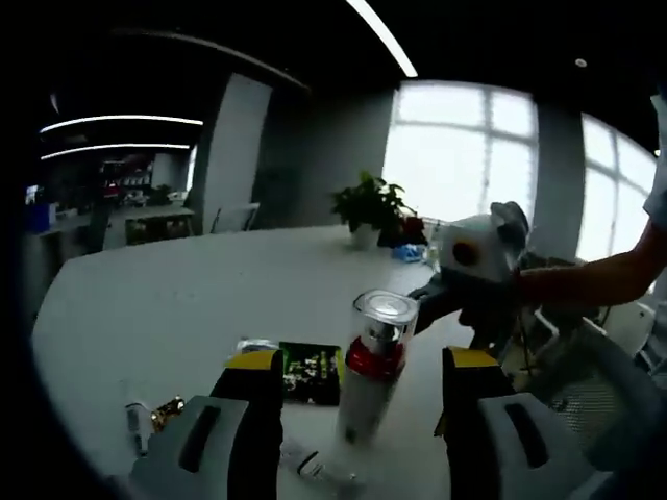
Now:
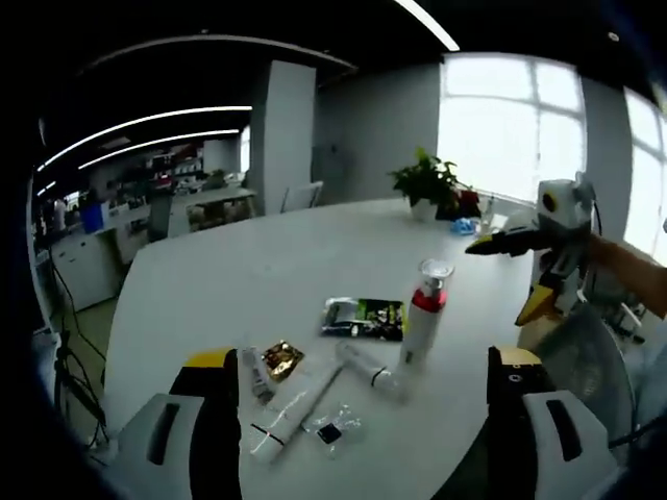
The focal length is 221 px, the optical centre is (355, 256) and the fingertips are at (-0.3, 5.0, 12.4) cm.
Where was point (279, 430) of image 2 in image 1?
out of view
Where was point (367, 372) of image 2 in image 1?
[290, 460]
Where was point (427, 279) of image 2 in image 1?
[373, 325]
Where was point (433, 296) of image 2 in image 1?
[383, 353]
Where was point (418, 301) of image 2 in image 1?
[358, 362]
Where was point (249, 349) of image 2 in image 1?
[134, 405]
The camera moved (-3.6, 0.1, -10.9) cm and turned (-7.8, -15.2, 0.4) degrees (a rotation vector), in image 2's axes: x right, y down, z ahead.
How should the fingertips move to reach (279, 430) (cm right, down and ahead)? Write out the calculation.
Match in image 1: out of view, so can't triangulate
Depth ≈ 17.1 cm
Right of the camera ≈ -8.1 cm
Down from the camera ≈ 18.6 cm
Offset = (right, down, depth) - fingertips = (-8.1, 18.6, 17.1) - (-0.3, 5.0, 12.4) = (-7.8, 13.6, 4.7) cm
Between the fingers? no
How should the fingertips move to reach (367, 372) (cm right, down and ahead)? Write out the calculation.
Match in image 1: (290, 460)
Lens distortion: too large to triangulate
Depth ≈ 26.0 cm
Right of the camera ≈ 1.5 cm
Down from the camera ≈ 15.1 cm
Offset = (right, down, depth) - fingertips = (1.5, 15.1, 26.0) - (-0.3, 5.0, 12.4) = (1.8, 10.1, 13.6) cm
Between the fingers? no
